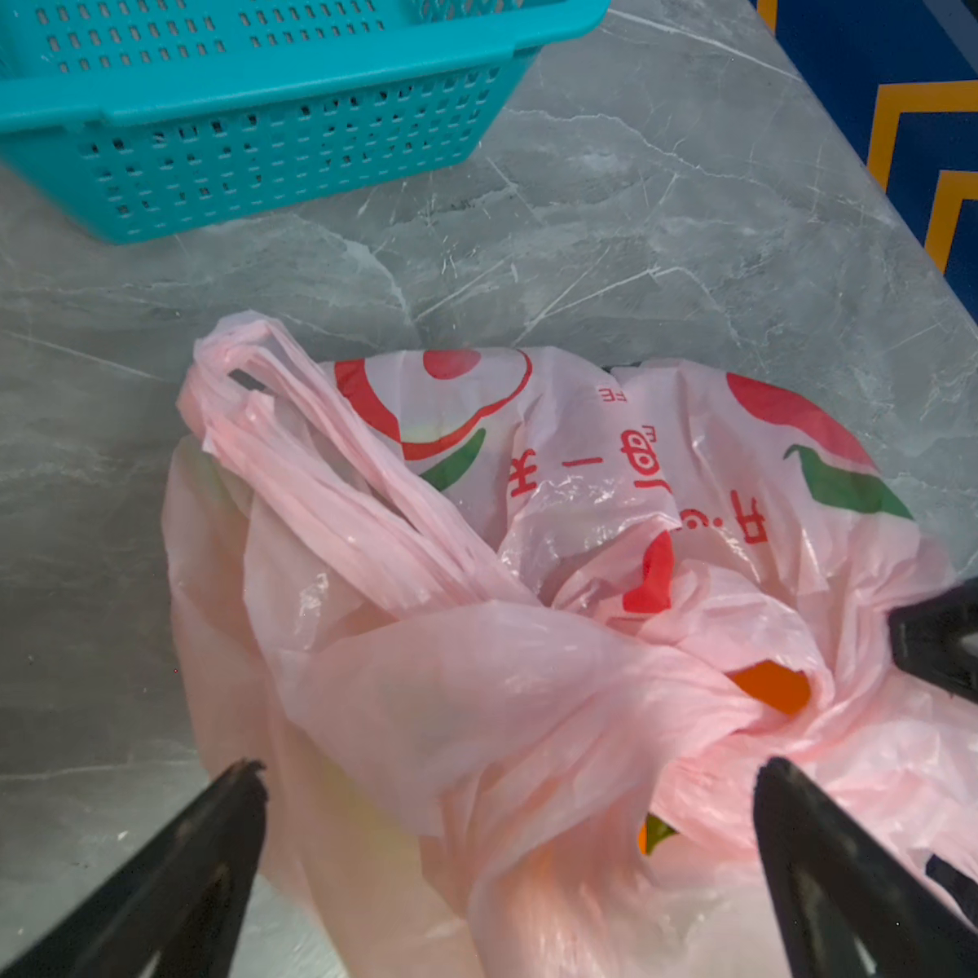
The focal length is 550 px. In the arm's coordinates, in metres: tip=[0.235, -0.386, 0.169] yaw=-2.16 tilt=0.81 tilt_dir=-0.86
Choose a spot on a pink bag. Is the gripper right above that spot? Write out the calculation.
Pink bag: at (507, 558)
Spot straight below the gripper: (407, 718)
Error right in the picture ≈ 0.010 m
Error up in the picture ≈ 0.045 m
Picture right, in the arm's axes = (cos(yaw), sin(yaw)) = (cos(-2.16), sin(-2.16)) = (-0.556, -0.831)
Picture up, in the arm's axes = (-sin(yaw), cos(yaw)) = (0.831, -0.556)
Move = error right × picture right + error up × picture up = 0.010 × (-0.556, -0.831) + 0.045 × (0.831, -0.556) = (0.032, -0.033) m
New position = tip + move = (0.235, -0.386) + (0.032, -0.033) = (0.267, -0.419) m
Length of the move = √(0.032² + (-0.033)²) = 0.046 m
Lined up (within 0.02 m)? 0.046 ≥ 0.02, so no
